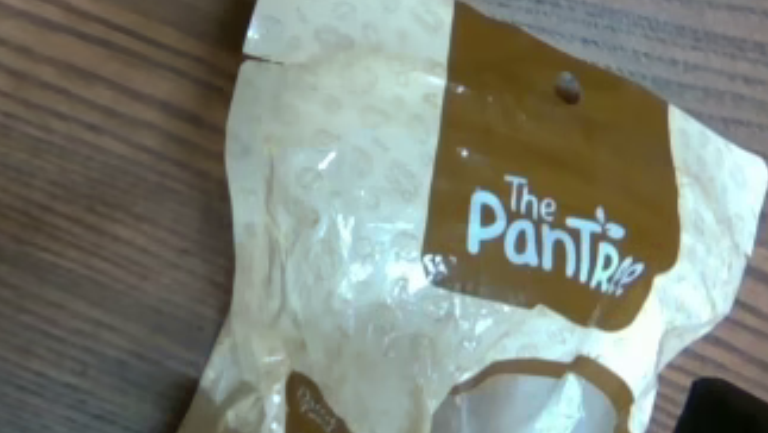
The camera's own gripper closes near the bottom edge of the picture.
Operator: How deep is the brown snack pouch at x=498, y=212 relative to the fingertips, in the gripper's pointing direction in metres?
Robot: approximately 0.065 meters
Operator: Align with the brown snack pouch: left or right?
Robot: right
